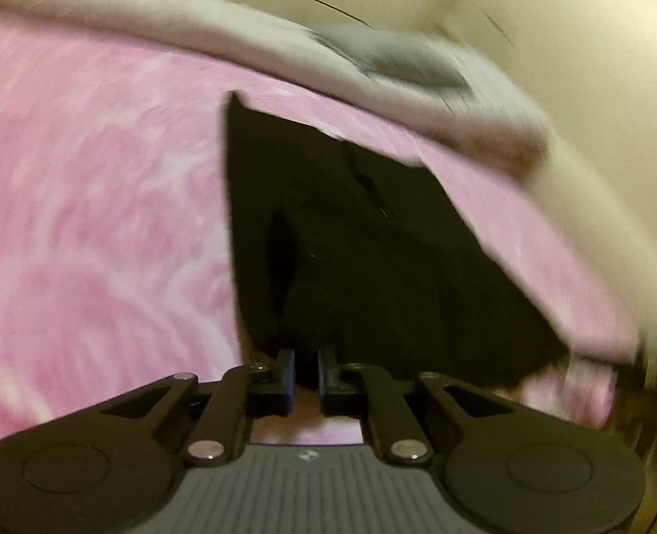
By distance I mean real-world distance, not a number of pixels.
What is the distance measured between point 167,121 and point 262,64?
0.398m

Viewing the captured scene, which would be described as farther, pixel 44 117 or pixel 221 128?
pixel 221 128

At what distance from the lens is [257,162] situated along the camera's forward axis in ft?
1.188

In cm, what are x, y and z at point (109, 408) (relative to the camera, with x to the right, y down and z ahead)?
(-5.3, 3.5, 6.7)

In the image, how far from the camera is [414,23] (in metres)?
1.966

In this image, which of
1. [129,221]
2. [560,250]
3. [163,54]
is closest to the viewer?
[129,221]

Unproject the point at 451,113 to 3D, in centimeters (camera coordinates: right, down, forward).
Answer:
(35.5, -43.4, 88.0)

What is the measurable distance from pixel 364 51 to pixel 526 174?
0.833 meters

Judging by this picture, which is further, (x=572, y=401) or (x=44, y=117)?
(x=572, y=401)

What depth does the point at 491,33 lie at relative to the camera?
1.554 m

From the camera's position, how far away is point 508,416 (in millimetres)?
66

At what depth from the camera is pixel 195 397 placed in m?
0.084

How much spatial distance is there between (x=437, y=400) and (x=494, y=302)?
1.118 feet

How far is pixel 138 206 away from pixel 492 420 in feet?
0.872

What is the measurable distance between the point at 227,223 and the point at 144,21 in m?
0.589

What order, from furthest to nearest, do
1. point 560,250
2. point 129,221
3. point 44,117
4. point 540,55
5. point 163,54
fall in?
point 540,55
point 560,250
point 163,54
point 44,117
point 129,221

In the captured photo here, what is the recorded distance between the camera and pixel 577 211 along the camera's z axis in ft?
3.324

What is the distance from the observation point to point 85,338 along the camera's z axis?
147 millimetres

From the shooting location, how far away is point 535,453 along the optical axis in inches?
2.05

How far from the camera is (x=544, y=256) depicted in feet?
2.385

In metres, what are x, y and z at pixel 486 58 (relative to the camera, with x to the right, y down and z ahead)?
(0.942, -1.207, 1.599)

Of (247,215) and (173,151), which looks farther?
(173,151)

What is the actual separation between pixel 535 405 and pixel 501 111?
95.3 centimetres
